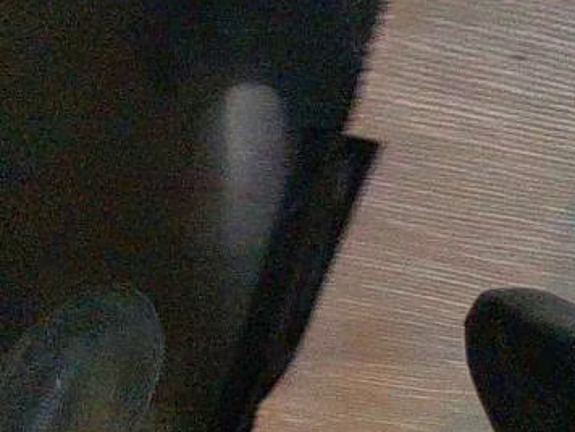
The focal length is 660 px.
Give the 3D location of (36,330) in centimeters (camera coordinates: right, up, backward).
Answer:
(-3.0, -1.4, -7.6)

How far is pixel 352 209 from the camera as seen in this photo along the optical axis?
0.529 feet

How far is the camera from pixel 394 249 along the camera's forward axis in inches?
6.60

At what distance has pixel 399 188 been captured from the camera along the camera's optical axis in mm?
158

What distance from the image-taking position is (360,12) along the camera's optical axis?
0.448 feet

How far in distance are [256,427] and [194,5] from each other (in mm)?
128

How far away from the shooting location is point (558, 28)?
0.140 m

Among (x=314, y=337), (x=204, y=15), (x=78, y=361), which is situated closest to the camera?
(x=78, y=361)

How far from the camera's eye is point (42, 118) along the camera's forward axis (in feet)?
0.479

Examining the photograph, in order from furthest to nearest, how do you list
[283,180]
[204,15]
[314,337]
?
[314,337] → [283,180] → [204,15]

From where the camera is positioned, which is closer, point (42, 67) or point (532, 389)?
point (532, 389)

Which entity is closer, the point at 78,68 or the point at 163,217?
the point at 78,68

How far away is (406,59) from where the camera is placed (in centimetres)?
14.1

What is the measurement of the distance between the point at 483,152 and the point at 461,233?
0.074 feet

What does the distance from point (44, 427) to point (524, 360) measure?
0.059m

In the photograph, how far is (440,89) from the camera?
0.145m

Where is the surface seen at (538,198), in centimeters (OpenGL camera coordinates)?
(6.2, 0.4, -16.4)

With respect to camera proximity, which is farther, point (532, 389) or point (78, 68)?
point (78, 68)

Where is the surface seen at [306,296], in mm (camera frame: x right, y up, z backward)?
(5, -22, -176)

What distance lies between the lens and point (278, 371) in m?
0.190

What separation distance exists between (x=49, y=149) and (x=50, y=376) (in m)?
0.094

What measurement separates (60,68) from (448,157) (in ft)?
0.292

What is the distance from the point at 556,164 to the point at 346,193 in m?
0.051
